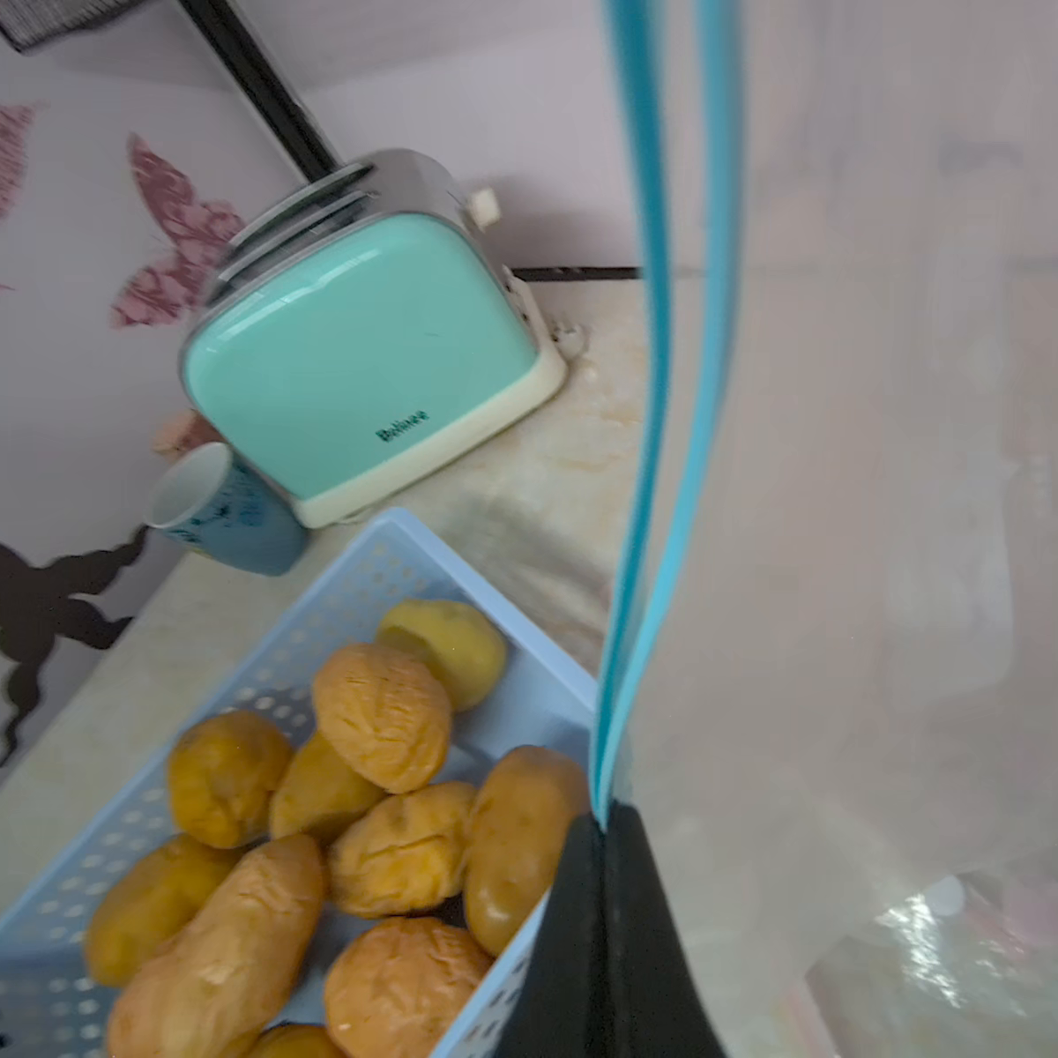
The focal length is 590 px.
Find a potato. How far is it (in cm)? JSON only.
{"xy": [197, 1004], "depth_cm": 25.7}
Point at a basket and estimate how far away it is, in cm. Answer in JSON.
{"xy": [26, 1008], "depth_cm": 33.2}
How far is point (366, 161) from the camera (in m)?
0.481
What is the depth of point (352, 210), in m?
0.434
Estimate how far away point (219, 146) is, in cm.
62.9
